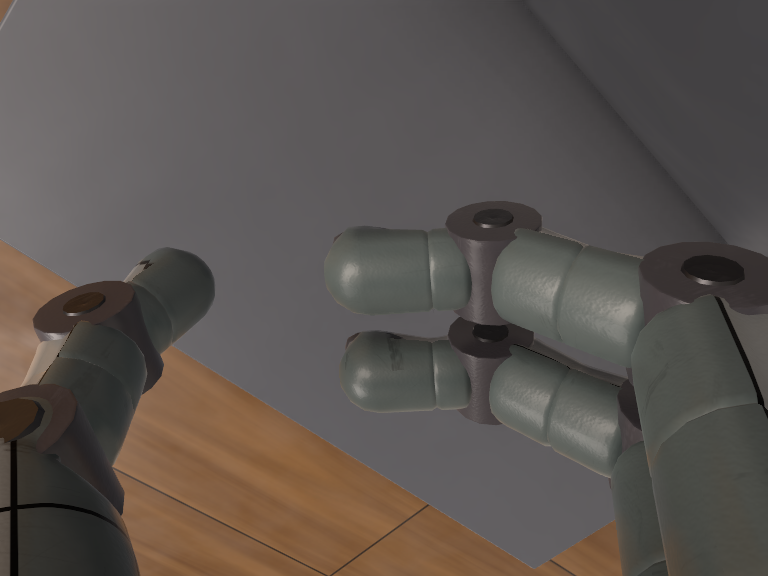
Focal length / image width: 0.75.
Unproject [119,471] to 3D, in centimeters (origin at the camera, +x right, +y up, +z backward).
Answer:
(-19.6, -13.6, -42.9)

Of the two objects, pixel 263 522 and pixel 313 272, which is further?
pixel 263 522

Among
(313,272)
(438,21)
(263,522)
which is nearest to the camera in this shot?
(438,21)

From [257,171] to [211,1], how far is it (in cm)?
6.8

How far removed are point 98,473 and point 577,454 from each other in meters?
0.074

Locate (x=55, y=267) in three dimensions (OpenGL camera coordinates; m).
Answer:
(-0.156, 0.010, -0.275)

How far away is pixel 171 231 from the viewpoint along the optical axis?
0.268 metres

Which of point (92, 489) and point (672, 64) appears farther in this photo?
point (672, 64)

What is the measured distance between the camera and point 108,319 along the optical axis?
0.341 feet

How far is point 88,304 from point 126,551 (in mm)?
54

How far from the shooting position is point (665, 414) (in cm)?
6.0

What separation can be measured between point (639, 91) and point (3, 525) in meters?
0.185

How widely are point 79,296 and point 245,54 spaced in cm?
15.3

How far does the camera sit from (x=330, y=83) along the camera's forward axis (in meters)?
0.238

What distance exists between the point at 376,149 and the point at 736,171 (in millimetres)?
141

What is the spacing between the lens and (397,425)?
1.102ft

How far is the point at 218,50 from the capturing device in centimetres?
23.0

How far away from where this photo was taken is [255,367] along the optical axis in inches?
12.21

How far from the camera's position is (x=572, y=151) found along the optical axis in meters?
0.257

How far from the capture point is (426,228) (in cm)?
27.3

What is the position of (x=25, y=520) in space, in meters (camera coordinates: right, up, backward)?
(-0.040, -0.026, -0.065)

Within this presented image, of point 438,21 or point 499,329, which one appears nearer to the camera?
point 499,329

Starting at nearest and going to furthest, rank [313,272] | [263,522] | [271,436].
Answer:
[313,272], [271,436], [263,522]
